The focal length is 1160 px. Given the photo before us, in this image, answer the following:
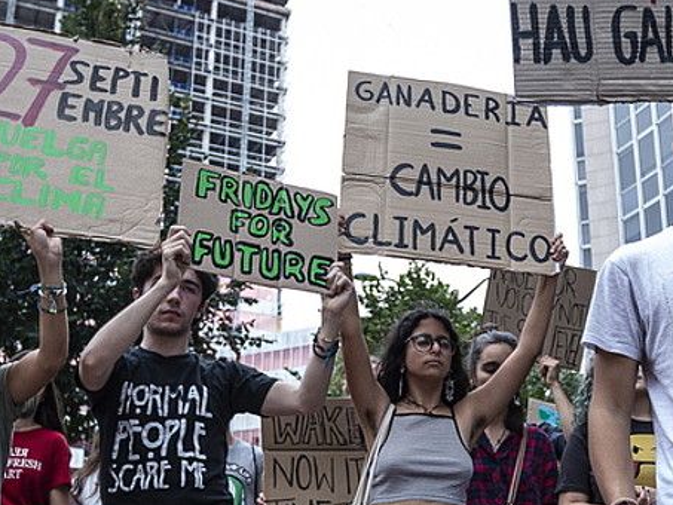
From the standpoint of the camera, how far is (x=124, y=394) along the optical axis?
3874mm

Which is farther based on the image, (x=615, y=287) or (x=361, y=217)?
(x=361, y=217)

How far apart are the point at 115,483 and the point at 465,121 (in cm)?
256

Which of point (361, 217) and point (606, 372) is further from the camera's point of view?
point (361, 217)

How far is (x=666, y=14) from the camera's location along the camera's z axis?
3.31 m

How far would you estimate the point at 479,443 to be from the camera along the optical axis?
4.96 metres

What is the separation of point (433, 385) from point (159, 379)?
3.16ft

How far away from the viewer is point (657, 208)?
7779 cm

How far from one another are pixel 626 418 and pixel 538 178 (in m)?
2.93

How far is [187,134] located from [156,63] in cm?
1194

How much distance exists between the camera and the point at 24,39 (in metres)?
4.78

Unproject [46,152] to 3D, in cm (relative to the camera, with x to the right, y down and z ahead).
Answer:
(-112, -38, 458)

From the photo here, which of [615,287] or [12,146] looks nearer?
[615,287]

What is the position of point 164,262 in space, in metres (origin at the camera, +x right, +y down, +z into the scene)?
(-0.58, 0.04, 3.93)

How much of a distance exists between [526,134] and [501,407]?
5.91 feet

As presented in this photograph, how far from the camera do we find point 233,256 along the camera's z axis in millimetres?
5276

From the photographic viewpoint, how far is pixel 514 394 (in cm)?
440

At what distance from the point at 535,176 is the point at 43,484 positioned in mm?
2646

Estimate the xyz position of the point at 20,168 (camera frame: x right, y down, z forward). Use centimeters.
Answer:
(-121, -31, 452)

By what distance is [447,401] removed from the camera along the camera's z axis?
13.7 feet

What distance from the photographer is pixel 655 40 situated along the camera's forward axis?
3.26m
